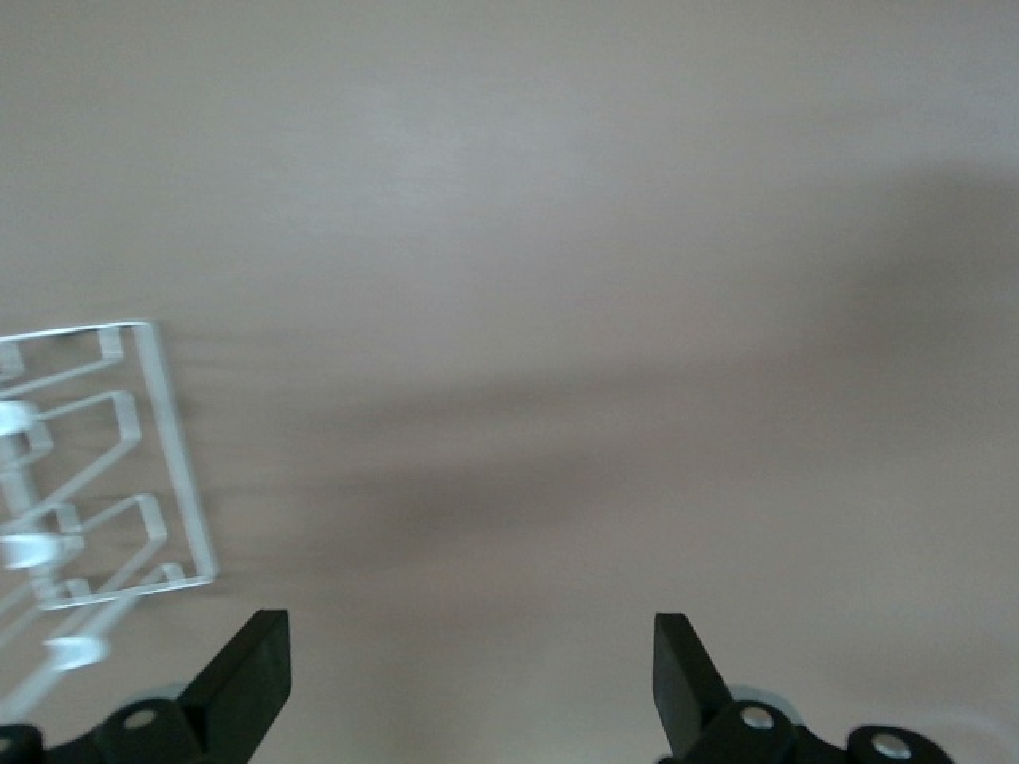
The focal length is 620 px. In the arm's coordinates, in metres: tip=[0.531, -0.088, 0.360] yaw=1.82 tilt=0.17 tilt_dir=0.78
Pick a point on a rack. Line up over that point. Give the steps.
Rack: at (167, 462)
Where the gripper would land: (465, 365)
Gap right in the image ≈ -0.249 m
Gap up in the image ≈ -0.073 m
Image right, in the arm's axes = (cos(yaw), sin(yaw)) = (cos(1.82), sin(1.82)) = (-0.247, 0.969)
Image up, in the arm's axes = (-sin(yaw), cos(yaw)) = (-0.969, -0.247)
Move = gap right × image right + gap up × image up = -0.249 × (-0.247, 0.969) + (-0.073) × (-0.969, -0.247) = (0.132, -0.223) m
New position = tip + move = (0.531, -0.088) + (0.132, -0.223) = (0.663, -0.311) m
Distance to move = √(0.132² + (-0.223)²) = 0.259 m
Lined up before the move (within 0.02 m)? 0.259 ≥ 0.02, so no
